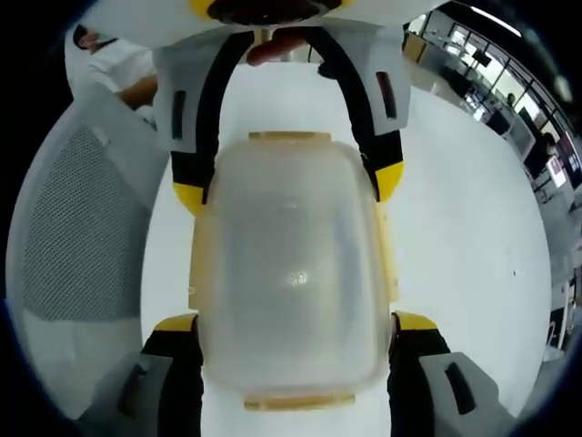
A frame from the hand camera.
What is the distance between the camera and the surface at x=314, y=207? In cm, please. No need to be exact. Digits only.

18

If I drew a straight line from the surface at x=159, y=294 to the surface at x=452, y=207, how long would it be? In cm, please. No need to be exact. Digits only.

38

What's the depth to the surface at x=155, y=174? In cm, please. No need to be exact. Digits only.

21

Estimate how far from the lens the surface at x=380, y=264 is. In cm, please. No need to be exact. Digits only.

15

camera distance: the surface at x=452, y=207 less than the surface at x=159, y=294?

no

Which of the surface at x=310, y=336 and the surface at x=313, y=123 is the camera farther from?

surface at x=313, y=123

